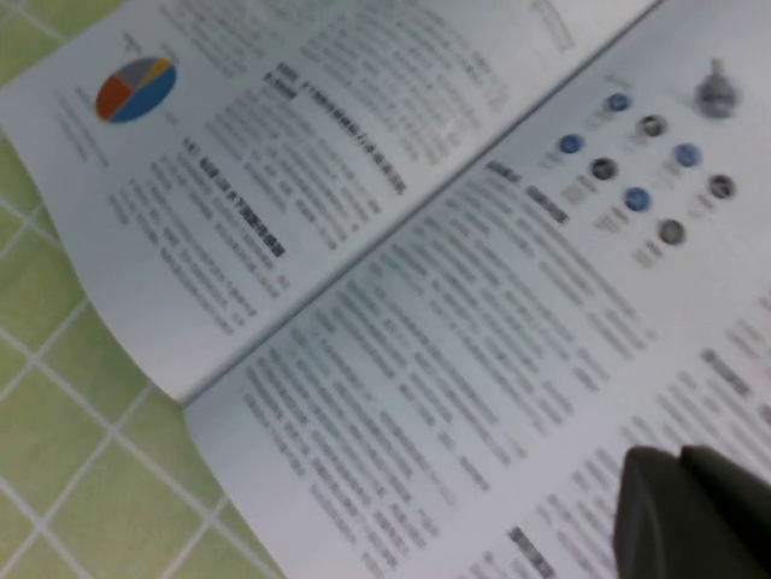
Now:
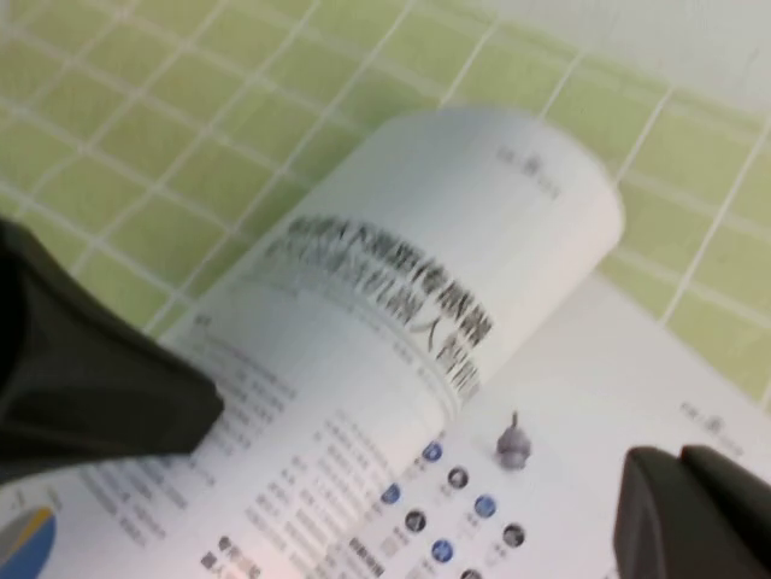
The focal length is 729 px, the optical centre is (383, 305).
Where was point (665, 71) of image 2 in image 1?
out of view
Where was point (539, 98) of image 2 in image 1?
out of view
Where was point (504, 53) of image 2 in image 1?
out of view
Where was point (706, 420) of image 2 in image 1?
out of view
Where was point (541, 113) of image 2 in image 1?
out of view
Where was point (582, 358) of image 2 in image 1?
out of view
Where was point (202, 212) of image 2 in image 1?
out of view
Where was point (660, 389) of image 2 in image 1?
out of view
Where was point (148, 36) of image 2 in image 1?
out of view
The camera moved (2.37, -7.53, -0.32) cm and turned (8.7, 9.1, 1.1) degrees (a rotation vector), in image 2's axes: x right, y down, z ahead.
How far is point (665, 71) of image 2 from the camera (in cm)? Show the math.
Same point in image 1: out of view, so can't triangulate
Estimated depth ≈ 36.0 cm
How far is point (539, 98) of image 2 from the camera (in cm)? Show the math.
Same point in image 1: out of view, so can't triangulate
Estimated depth ≈ 36.7 cm
